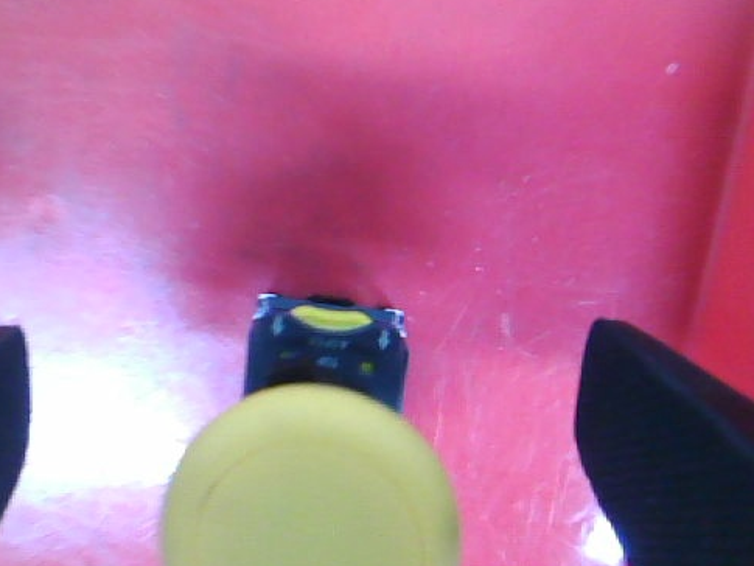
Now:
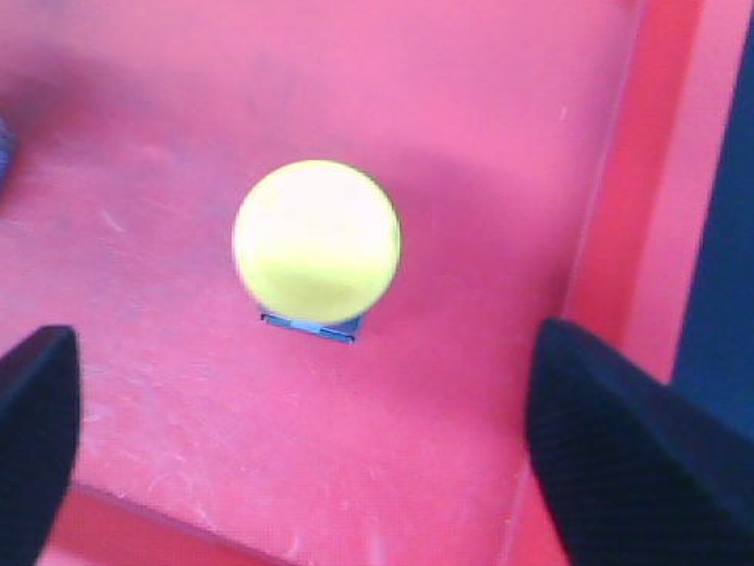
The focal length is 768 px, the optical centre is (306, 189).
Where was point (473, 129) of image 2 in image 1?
[525, 110]
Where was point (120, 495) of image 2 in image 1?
out of view
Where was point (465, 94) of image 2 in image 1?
[508, 52]
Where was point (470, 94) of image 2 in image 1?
[516, 51]
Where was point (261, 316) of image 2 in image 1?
hidden
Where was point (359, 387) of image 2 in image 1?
hidden
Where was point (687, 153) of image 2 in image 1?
out of view
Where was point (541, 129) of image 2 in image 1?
[631, 96]
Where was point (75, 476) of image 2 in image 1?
on the gripper
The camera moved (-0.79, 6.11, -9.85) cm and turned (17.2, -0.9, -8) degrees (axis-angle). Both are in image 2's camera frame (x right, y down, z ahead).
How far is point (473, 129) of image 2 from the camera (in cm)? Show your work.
In image 1: (525, 110)
Lens distortion: small
Corrected for the turn = (525, 110) rotated by (-17.2, 0.9, 8) degrees = (535, 376)
Shift in y = 376 - 129 = 247 px
Pixels from centre = 376 - 189 = 187 px
Depth = (focal length · move down - pixels from centre · move ahead) / shift = (768 · 6.11 - 187 · (-9.85)) / 247 = (4692.48 - (-1841.95)) / 247 = 6534.43 / 247 = 26.5 cm
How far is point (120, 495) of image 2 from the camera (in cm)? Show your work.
In image 1: out of view, so can't triangulate
Depth by eye ≈ 23.9 cm
